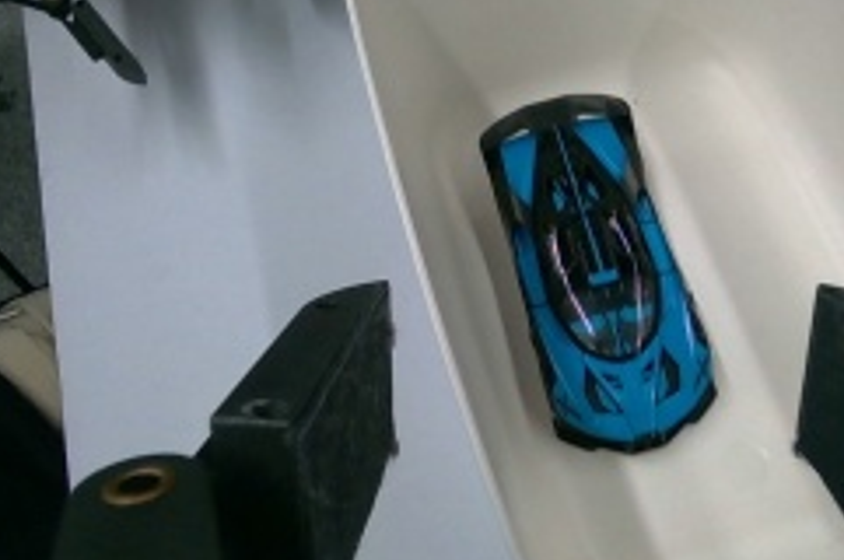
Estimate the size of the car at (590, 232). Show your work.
True size ≈ 15.4 cm
Opposite edges: (555, 98), (648, 446)
Apparent size = √((648 - 555)² + (446 - 98)²) = 360 px
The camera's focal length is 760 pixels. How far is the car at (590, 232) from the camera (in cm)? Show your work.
Depth = focal length · true size / apparent size = 760 · 15.4 / 360 = 32.5 cm
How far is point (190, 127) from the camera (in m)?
0.39
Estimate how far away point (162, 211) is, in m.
0.37
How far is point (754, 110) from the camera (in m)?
0.37
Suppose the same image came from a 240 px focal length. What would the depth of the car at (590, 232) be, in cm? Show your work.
Depth = focal length · true size / apparent size = 240 · 15.4 / 360 = 10.3 cm
